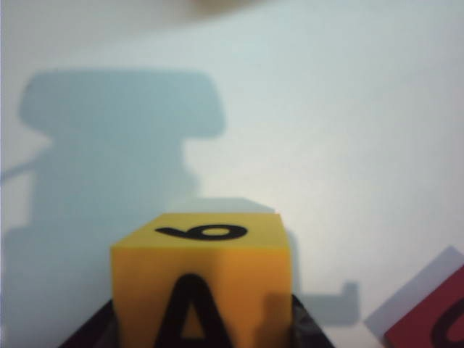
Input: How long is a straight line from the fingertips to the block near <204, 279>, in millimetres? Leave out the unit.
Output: 13
